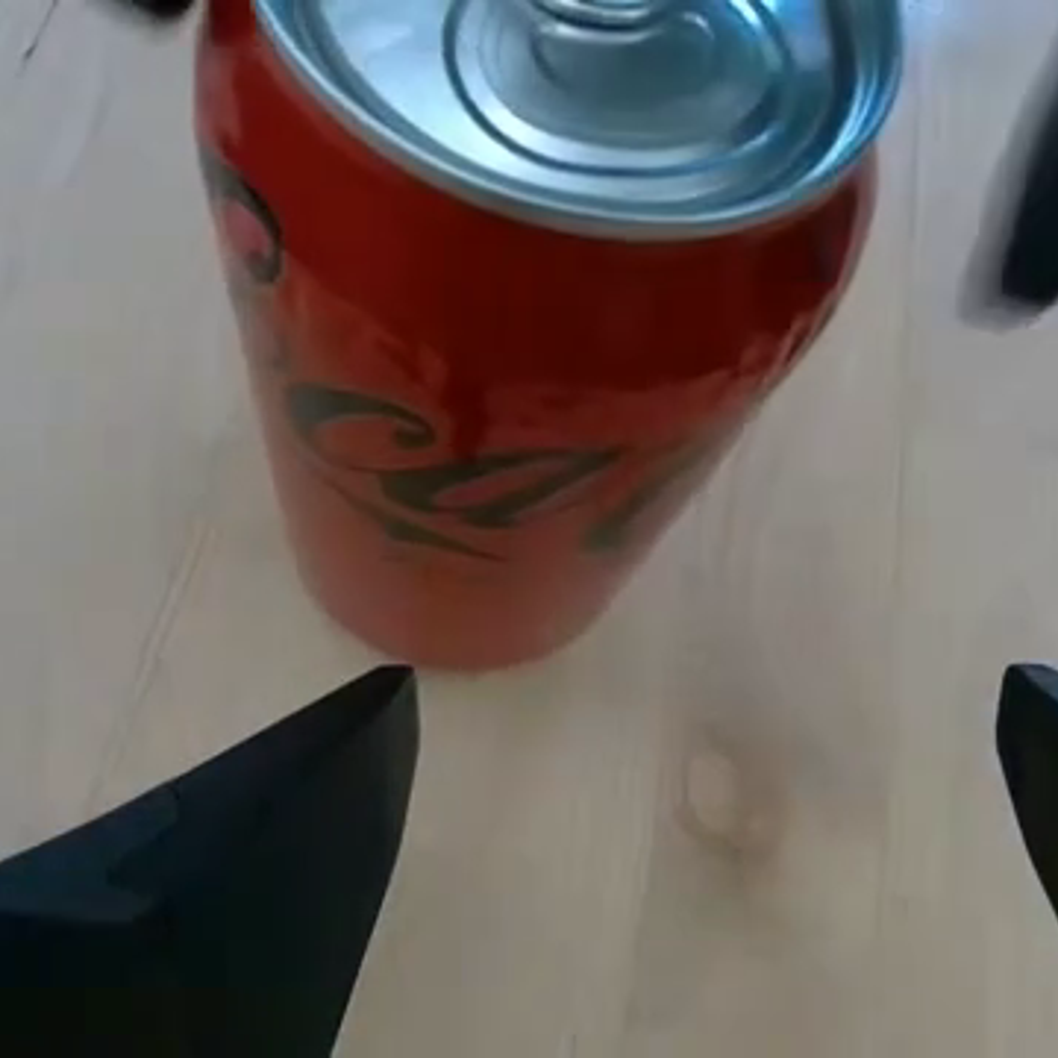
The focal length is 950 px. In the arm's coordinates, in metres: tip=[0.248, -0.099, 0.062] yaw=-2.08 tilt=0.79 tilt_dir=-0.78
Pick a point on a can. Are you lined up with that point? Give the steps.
Can: pixel (539, 186)
Going straight down, the gripper lands at: (568, 795)
Gap right in the picture ≈ -0.028 m
Gap up in the picture ≈ 0.028 m
Picture right, in the arm's axes = (cos(yaw), sin(yaw)) = (cos(-2.08), sin(-2.08)) = (-0.487, -0.873)
Picture up, in the arm's axes = (-sin(yaw), cos(yaw)) = (0.873, -0.487)
Move = gap right · picture right + gap up · picture up = -0.028 · (-0.487, -0.873) + 0.028 · (0.873, -0.487) = (0.038, 0.011) m
Target = tip + move = (0.248, -0.099) + (0.038, 0.011) = (0.286, -0.088) m
Length of the move = √(0.038² + 0.011²) = 0.040 m
Lined up (within 0.02 m)? 0.040 ≥ 0.02, so no
